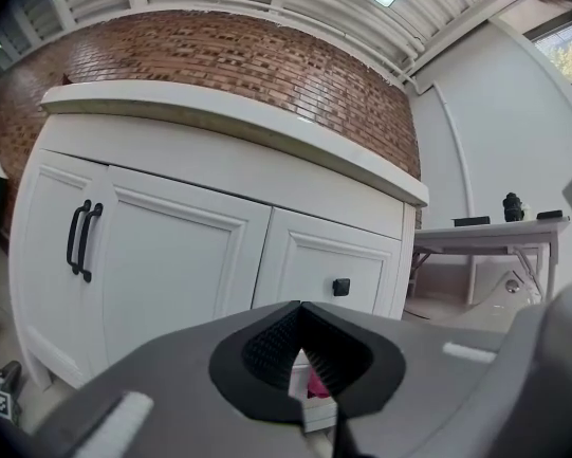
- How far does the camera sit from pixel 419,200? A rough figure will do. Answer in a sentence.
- From where the picture was taken, pixel 419,200 is about 28 cm away.
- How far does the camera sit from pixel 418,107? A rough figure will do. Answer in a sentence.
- From where the picture was taken, pixel 418,107 is about 102 cm away.
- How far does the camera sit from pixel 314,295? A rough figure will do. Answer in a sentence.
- From where the picture was taken, pixel 314,295 is about 24 cm away.
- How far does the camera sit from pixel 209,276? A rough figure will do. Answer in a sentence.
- From where the picture was taken, pixel 209,276 is about 20 cm away.
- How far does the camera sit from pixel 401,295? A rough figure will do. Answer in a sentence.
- From where the picture was taken, pixel 401,295 is about 28 cm away.
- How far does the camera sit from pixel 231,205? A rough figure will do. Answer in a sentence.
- From where the picture was taken, pixel 231,205 is about 21 cm away.
